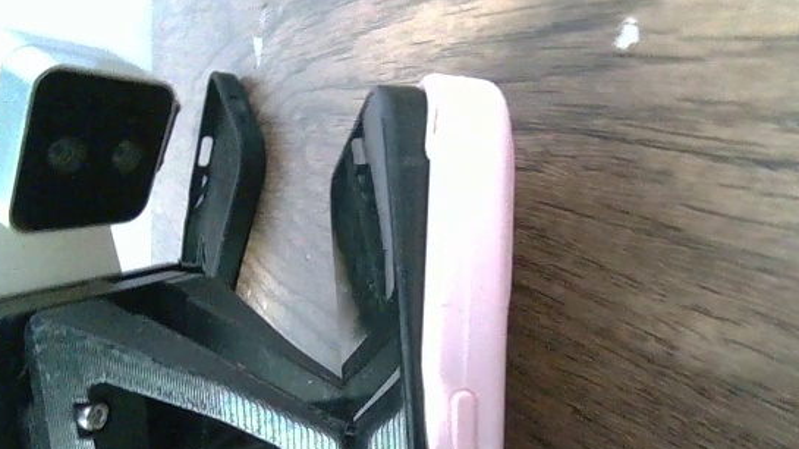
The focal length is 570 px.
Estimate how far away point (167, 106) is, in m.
0.16
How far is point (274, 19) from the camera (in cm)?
23.7
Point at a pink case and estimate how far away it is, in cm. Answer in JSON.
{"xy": [468, 285], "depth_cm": 7.5}
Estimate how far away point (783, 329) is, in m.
0.07
